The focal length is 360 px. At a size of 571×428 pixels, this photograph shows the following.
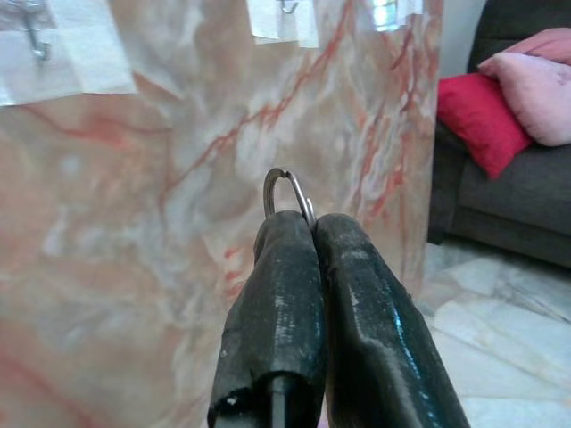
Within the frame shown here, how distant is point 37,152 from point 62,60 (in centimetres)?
4.8

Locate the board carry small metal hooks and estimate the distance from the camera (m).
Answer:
(35, 37), 0.167 m

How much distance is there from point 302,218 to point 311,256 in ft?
0.075

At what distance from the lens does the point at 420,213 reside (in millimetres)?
812

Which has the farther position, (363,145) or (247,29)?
(363,145)

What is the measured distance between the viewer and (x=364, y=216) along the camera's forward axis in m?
0.551

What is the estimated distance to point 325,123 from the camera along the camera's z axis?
394 millimetres

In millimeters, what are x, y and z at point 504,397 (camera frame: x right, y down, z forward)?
(564, 480, 919)

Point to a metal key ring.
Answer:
(287, 192)

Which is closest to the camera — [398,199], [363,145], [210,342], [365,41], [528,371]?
[210,342]

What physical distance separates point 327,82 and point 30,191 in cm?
29.2

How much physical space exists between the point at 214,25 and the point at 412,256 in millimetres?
723

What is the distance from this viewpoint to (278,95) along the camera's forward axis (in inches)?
12.60

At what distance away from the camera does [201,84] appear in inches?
9.81

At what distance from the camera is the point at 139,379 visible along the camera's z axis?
0.873ft

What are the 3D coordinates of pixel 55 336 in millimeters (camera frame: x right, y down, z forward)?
(-133, 74, 209)

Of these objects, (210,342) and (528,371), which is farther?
(528,371)

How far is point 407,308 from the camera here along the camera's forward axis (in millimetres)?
61

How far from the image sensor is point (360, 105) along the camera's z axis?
0.453 m
